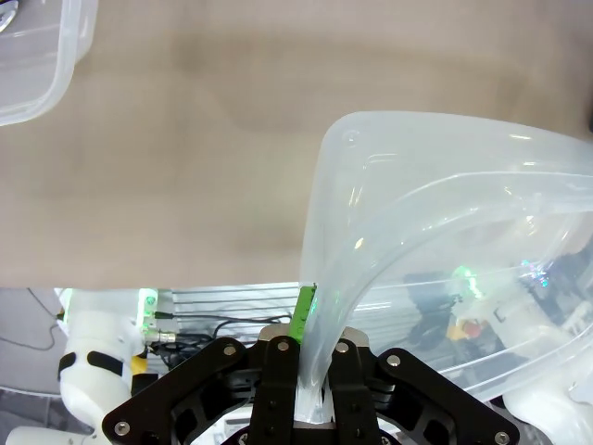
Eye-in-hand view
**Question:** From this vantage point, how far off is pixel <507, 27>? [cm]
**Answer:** 26.0 cm

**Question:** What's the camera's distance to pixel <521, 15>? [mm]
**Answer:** 251 mm

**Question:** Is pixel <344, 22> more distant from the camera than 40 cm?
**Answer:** nope

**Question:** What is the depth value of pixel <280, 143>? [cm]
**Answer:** 30.3 cm

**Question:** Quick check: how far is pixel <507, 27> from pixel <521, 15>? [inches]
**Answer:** 1.1 in

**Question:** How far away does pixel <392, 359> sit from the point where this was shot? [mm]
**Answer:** 103 mm

